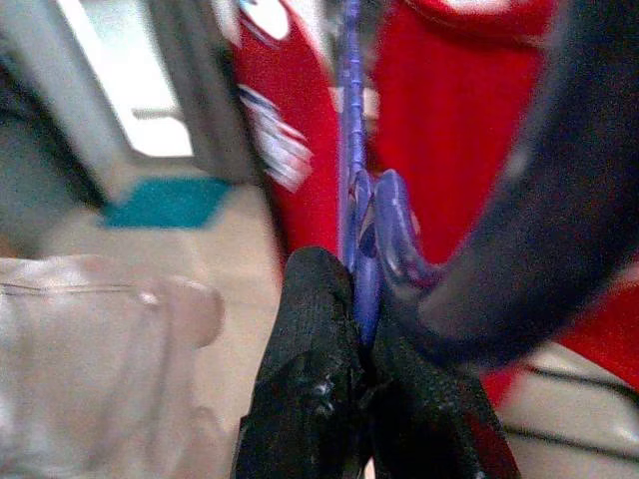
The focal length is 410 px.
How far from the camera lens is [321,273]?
78mm

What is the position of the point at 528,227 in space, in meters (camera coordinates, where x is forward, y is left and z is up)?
(0.054, -0.028, 0.001)

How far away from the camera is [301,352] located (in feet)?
0.201

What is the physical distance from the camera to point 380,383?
6.5cm

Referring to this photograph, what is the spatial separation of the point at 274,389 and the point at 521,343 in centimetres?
3.7

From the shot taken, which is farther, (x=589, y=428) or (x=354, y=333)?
(x=589, y=428)

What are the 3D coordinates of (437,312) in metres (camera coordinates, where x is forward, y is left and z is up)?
(0.066, -0.019, -0.013)

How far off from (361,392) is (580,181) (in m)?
0.043

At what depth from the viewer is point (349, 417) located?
5.9 cm

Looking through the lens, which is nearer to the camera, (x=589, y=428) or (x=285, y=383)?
(x=285, y=383)

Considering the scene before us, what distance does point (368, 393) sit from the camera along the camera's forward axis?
65 millimetres

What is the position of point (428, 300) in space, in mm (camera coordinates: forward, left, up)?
(68, -18, -11)

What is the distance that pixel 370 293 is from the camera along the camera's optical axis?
0.247 feet

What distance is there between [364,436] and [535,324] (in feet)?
0.099

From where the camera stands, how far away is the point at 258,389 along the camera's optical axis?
0.061 metres

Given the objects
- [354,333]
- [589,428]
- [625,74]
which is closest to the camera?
[625,74]

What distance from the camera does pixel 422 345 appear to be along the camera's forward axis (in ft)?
0.219

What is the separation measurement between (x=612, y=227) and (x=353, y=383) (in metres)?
0.041

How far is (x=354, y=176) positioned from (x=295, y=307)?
0.052m

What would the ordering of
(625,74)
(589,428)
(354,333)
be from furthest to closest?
1. (589,428)
2. (354,333)
3. (625,74)

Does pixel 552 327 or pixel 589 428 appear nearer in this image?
pixel 552 327

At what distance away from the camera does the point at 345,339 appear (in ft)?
0.212
